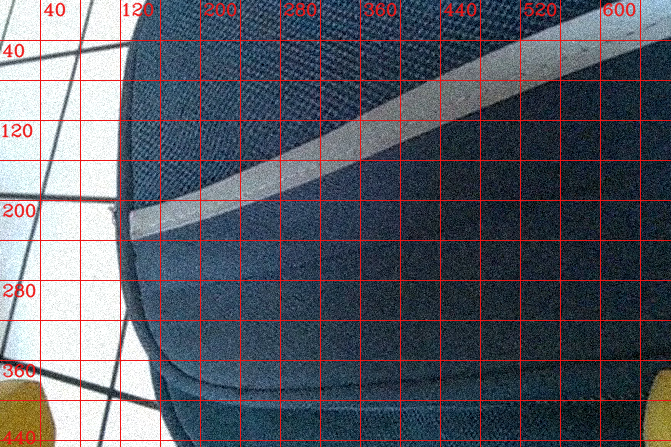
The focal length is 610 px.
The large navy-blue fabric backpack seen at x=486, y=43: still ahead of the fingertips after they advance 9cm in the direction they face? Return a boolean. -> False
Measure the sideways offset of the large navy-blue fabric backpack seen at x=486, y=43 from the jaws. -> Right 3.1cm.
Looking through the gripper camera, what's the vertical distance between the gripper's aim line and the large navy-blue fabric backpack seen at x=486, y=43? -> Up 4.2cm.
